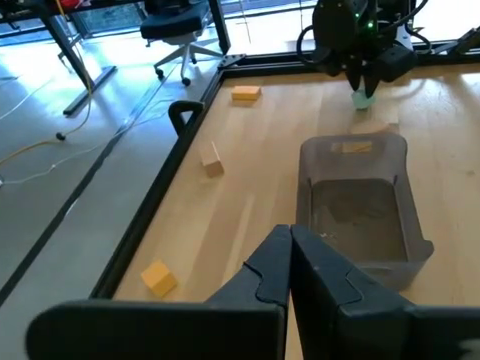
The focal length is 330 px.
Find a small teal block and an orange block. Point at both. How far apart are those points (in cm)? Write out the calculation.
Small teal block: pixel (362, 101), depth ~ 61.6 cm
Orange block: pixel (160, 280), depth ~ 41.6 cm
Difference in the image plane ~ 42.9 cm
Depth difference = 61.6 - 41.6 = 20.0 cm
Total distance = sqrt(difference in the image plane**2 + depth difference**2) = sqrt(42.9**2 + 20.0**2) = 47.3 cm
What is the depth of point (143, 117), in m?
2.520
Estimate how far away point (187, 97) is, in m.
2.610
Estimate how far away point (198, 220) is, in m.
0.509
